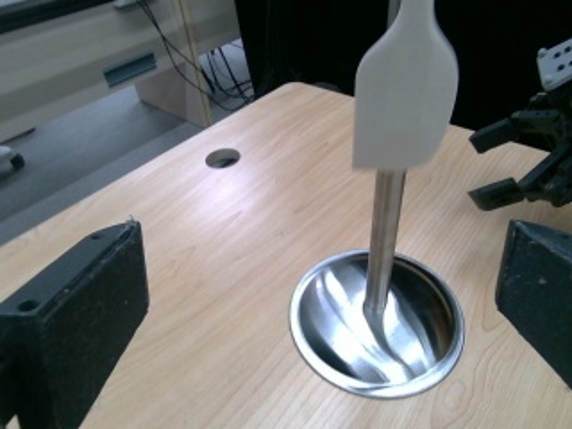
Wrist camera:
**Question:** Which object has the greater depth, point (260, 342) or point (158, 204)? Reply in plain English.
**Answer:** Point (158, 204) is the farther one.

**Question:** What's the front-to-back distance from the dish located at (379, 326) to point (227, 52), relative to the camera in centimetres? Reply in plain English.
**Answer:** Point (227, 52) sits 173.9cm further back.

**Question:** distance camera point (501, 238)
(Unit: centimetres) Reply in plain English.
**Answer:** That's 39.4cm.

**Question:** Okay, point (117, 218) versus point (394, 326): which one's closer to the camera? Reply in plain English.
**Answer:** The nearer one is point (394, 326).

